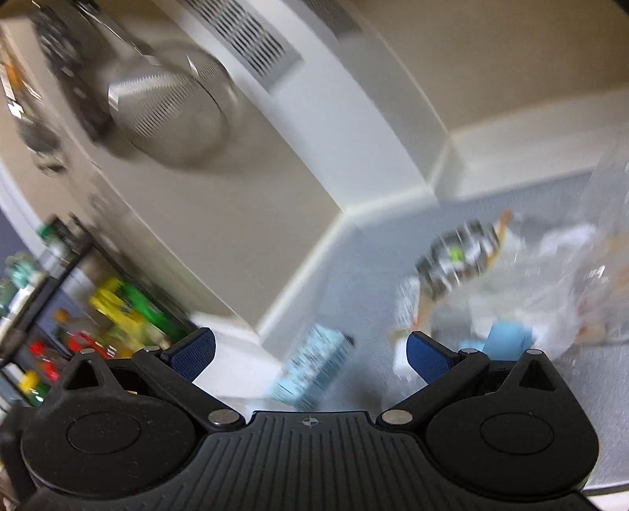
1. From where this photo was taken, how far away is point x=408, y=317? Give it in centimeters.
25.7 centimeters.
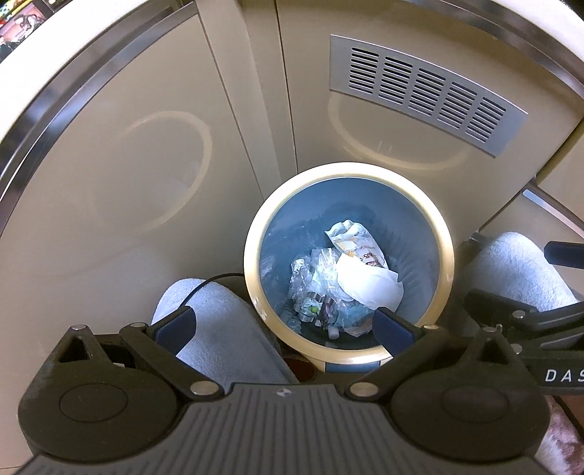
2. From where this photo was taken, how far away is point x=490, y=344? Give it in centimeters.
7.3 centimeters.
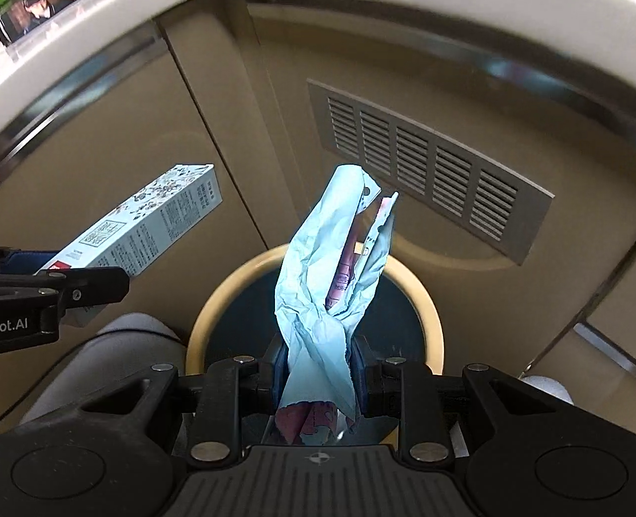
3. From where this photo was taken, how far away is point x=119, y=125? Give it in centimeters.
31.1 centimeters.
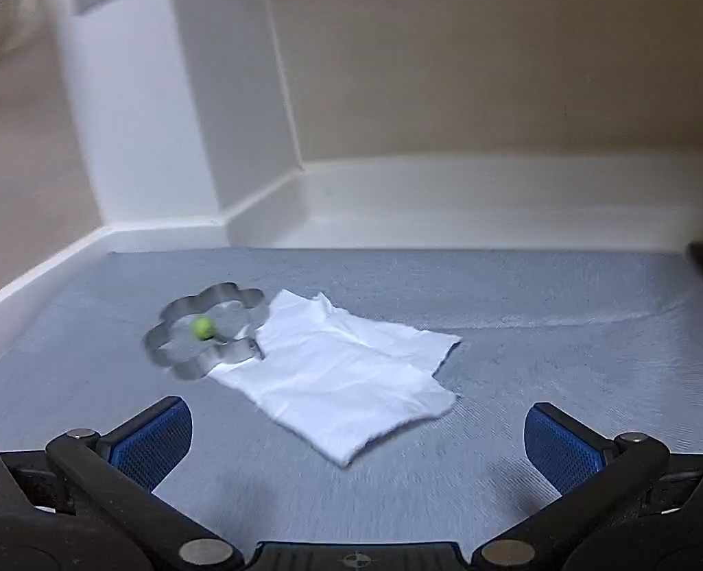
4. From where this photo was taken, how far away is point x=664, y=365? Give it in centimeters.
21.2 centimeters.
